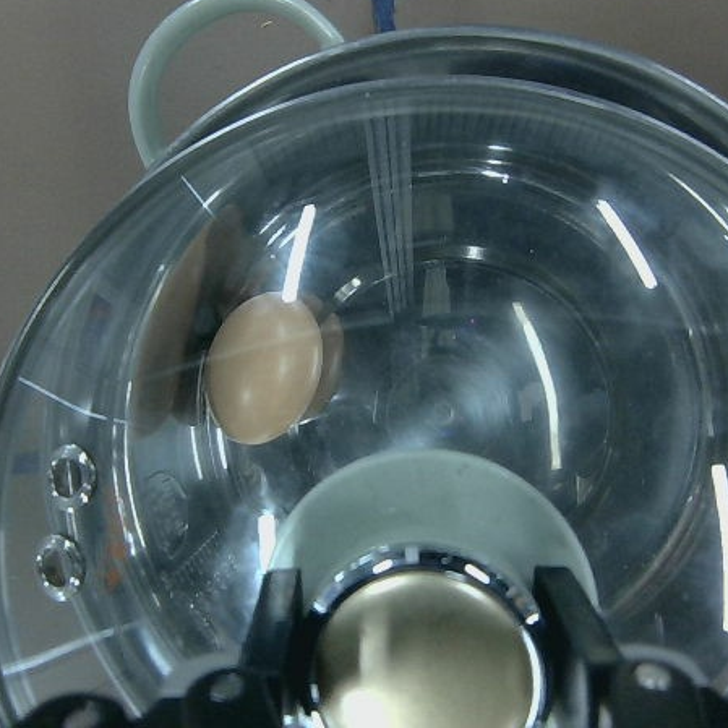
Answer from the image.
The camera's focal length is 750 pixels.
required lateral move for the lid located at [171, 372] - left
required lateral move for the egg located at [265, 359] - left
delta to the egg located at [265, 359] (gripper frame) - left by 4.6 cm; up by 3.8 cm; forward by 11.5 cm
